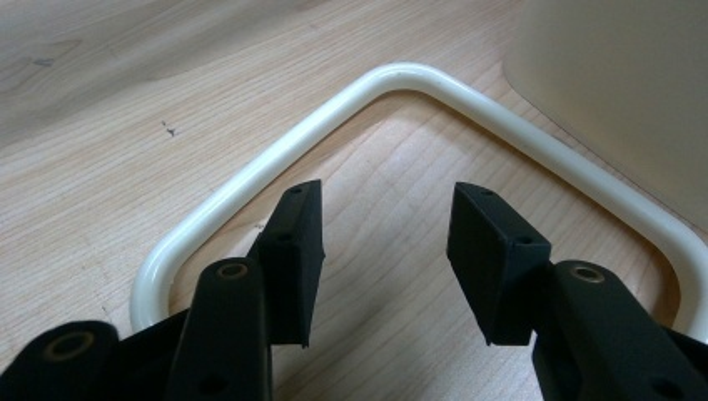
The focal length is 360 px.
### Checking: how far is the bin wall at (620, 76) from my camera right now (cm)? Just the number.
13.8

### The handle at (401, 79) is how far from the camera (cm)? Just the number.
16.7

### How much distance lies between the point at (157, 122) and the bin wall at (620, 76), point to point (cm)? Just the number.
19.8

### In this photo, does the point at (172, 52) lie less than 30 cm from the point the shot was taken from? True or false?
True

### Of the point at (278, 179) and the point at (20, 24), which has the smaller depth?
point at (278, 179)

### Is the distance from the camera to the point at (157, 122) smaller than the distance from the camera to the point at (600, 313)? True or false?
False

